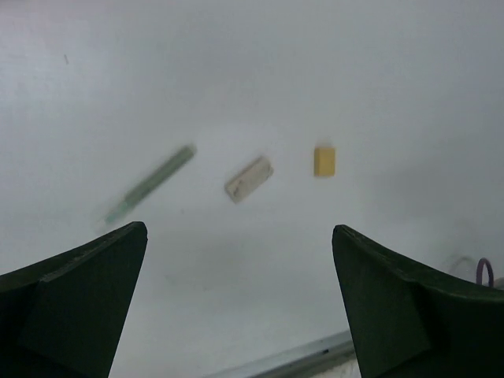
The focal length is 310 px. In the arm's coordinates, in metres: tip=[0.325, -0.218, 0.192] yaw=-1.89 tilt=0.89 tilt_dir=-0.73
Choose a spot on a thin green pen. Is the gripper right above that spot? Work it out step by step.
Thin green pen: pixel (150, 185)
Going straight down, the gripper lands at: (165, 195)
Error right in the picture ≈ -0.014 m
Error up in the picture ≈ 0.010 m
Picture right, in the arm's axes = (cos(yaw), sin(yaw)) = (cos(-1.89), sin(-1.89)) = (-0.314, -0.949)
Picture up, in the arm's axes = (-sin(yaw), cos(yaw)) = (0.949, -0.314)
Move = error right × picture right + error up × picture up = -0.014 × (-0.314, -0.949) + 0.010 × (0.949, -0.314) = (0.014, 0.010) m
New position = tip + move = (0.325, -0.218) + (0.014, 0.010) = (0.339, -0.208) m
Distance to move = √(0.014² + 0.010²) = 0.017 m
Lined up (within 0.02 m)? 0.017 < 0.02, so yes
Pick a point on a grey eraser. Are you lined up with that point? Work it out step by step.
Grey eraser: pixel (250, 178)
Going straight down, the gripper lands at: (165, 195)
Error right in the picture ≈ 0.090 m
Error up in the picture ≈ 0.016 m
Picture right, in the arm's axes = (cos(yaw), sin(yaw)) = (cos(-1.89), sin(-1.89)) = (-0.314, -0.949)
Picture up, in the arm's axes = (-sin(yaw), cos(yaw)) = (0.949, -0.314)
Move = error right × picture right + error up × picture up = 0.090 × (-0.314, -0.949) + 0.016 × (0.949, -0.314) = (-0.013, -0.090) m
New position = tip + move = (0.325, -0.218) + (-0.013, -0.090) = (0.312, -0.308) m
Distance to move = √((-0.013)² + (-0.090)²) = 0.091 m
Lined up (within 0.02 m)? 0.091 ≥ 0.02, so no
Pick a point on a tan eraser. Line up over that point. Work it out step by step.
Tan eraser: pixel (324, 161)
Going straight down, the gripper lands at: (165, 195)
Error right in the picture ≈ 0.185 m
Error up in the picture ≈ 0.035 m
Picture right, in the arm's axes = (cos(yaw), sin(yaw)) = (cos(-1.89), sin(-1.89)) = (-0.314, -0.949)
Picture up, in the arm's axes = (-sin(yaw), cos(yaw)) = (0.949, -0.314)
Move = error right × picture right + error up × picture up = 0.185 × (-0.314, -0.949) + 0.035 × (0.949, -0.314) = (-0.025, -0.187) m
New position = tip + move = (0.325, -0.218) + (-0.025, -0.187) = (0.300, -0.405) m
Distance to move = √((-0.025)² + (-0.187)²) = 0.189 m
Already lined up (within 0.02 m)? 0.189 ≥ 0.02, so no
